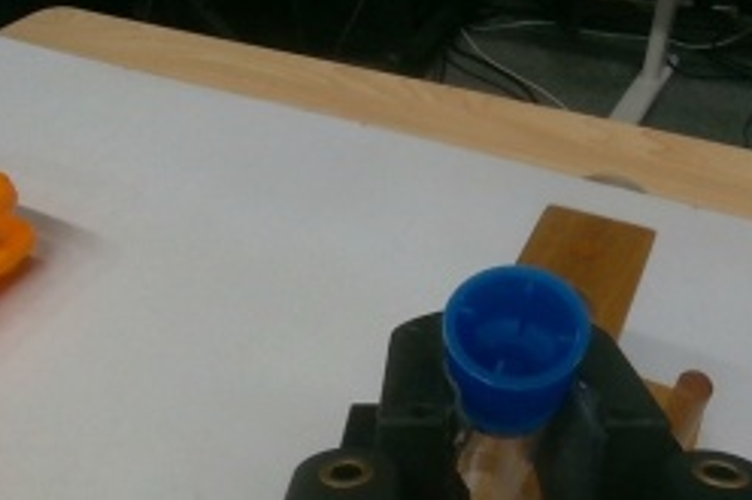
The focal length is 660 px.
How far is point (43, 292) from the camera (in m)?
0.318
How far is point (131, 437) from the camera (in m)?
0.260
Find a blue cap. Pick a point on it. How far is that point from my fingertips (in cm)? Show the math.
Where the fingertips would meet: pixel (481, 373), depth ≈ 11.2 cm
Blue cap: pixel (517, 319), depth ≈ 9.1 cm
Ahead = object depth - fingertip depth = 9.1 - 11.2 = -2.1 cm
Right of the fingertips ≈ 0.3 cm
Down from the fingertips ≈ -0.9 cm
Distance = √(ahead² + right² + down²) = √((-2.1)² + 0.3² + (-0.9)²) = 2.3 cm
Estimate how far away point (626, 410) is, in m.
0.076
